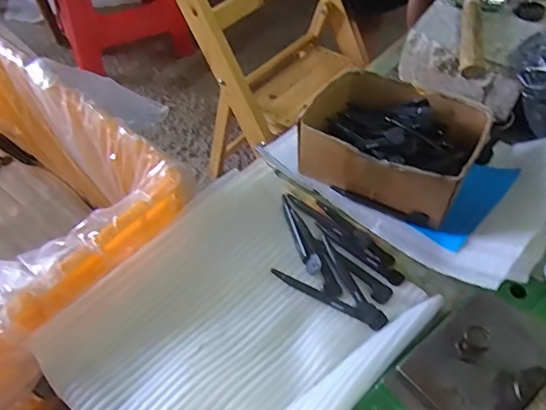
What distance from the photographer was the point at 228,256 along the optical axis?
1.454 feet

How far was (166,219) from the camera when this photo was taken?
45.8 cm

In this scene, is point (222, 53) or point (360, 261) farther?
point (222, 53)

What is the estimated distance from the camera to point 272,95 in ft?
3.300

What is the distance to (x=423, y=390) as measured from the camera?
0.330 meters

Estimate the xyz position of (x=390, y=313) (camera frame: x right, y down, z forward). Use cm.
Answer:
(10.0, 9.2, 41.0)

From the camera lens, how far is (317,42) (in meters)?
1.081

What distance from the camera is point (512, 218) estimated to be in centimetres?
44.0

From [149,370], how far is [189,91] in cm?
109.9

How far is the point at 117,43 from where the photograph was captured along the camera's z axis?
1.377 m

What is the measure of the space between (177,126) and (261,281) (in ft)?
3.067

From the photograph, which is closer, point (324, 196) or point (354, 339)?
point (354, 339)

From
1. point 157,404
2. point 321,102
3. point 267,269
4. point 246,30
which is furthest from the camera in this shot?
point 246,30

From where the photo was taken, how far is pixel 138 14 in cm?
135.2

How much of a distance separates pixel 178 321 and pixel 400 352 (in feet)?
0.593

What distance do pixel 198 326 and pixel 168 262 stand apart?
0.064 meters

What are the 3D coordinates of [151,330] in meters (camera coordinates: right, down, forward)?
(-0.099, 0.103, 0.396)

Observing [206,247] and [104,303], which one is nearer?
[104,303]

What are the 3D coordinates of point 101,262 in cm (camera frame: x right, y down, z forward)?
(-15.2, 5.1, 43.0)

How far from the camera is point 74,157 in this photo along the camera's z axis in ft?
1.828

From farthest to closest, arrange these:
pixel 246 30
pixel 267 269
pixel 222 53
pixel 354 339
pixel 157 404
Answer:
pixel 246 30
pixel 222 53
pixel 267 269
pixel 354 339
pixel 157 404

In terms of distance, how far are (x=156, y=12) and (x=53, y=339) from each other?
1.207 metres

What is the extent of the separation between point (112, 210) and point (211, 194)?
9.3 centimetres
